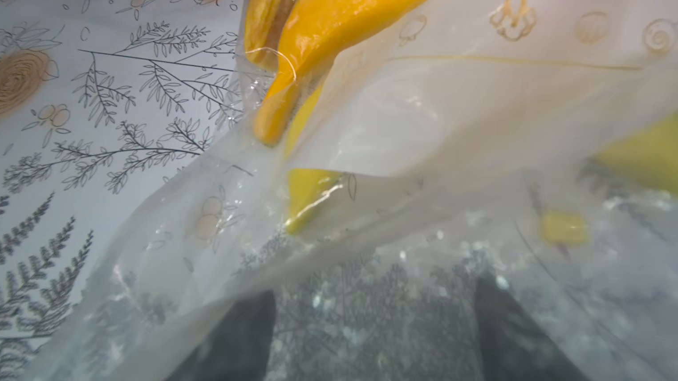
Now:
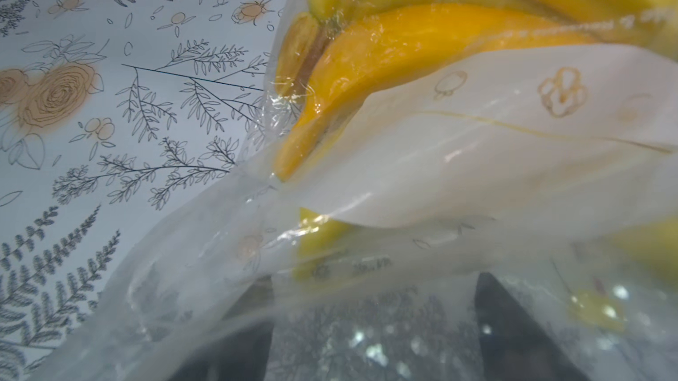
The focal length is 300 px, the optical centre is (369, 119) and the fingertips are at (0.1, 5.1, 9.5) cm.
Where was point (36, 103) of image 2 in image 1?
out of view
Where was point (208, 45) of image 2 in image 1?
[168, 27]
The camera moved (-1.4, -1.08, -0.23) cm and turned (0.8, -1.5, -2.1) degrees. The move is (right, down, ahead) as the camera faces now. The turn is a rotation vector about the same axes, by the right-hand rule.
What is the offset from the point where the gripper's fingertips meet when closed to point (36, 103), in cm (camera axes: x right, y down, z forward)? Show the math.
Match in image 1: out of view, so can't triangulate
Depth by eye ≈ 17.9 cm
Right of the camera = (x − centre x) × depth ÷ focal length = (36 − 369) × 17.9 ÷ 300 = -19.9 cm
Down from the camera = (y − centre y) × depth ÷ focal length = (103 − 119) × 17.9 ÷ 300 = -1.0 cm
Offset = (right, down, depth) − fingertips = (-19.9, -1.0, 17.9) − (0.1, 5.1, 9.5) = (-20.0, -6.1, 8.4) cm
If I closed now, would that point be between the fingertips? no
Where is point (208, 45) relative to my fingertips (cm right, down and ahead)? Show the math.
Match in image 1: (168, 27)
Lens distortion: small
Without the rotation = (168, 27) rotated by (-0.8, 1.5, 2.1) degrees = (183, 26)
Disparity in x = 183 − 208 = -25 px
Pixels from centre = 183 − 369 = -186 px
Depth = (focal length × move right − pixels from centre × move ahead) ÷ disparity = (300 × (-1.4) − (-186) × (-0.23)) ÷ (-25) = (-420 − 42.78) ÷ (-25) = -462.78 ÷ (-25) = 18.5 cm
Right of the camera ≈ -10.0 cm
Down from the camera ≈ -4.3 cm
Offset = (right, down, depth) − fingertips = (-10.0, -4.3, 18.5) − (0.1, 5.1, 9.5) = (-10.1, -9.4, 9.0) cm
If I closed now, would that point be between the fingertips? no
